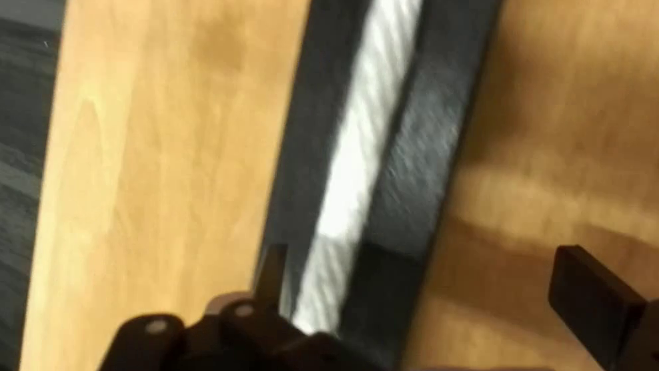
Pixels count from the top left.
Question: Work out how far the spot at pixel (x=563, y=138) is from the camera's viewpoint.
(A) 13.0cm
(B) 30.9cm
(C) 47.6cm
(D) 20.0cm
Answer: (D) 20.0cm

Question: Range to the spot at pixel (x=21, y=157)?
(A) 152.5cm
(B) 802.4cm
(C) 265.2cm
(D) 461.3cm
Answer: (A) 152.5cm

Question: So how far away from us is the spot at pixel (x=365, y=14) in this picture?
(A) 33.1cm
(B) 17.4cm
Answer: (B) 17.4cm

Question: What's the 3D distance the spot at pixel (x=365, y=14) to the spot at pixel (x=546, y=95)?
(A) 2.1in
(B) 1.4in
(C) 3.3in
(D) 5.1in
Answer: (C) 3.3in

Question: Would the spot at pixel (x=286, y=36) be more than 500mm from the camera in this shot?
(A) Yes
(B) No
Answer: (B) No

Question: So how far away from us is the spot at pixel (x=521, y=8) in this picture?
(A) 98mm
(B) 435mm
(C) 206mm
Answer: (C) 206mm

